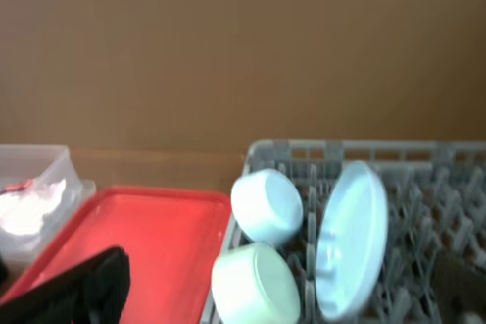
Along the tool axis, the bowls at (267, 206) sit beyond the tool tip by 287 millimetres.
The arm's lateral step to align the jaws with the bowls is 20 millimetres left.
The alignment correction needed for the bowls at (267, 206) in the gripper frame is 20 millimetres left and 182 millimetres down.
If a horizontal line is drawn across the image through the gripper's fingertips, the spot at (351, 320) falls below it.
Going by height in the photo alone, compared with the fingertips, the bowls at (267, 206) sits higher.
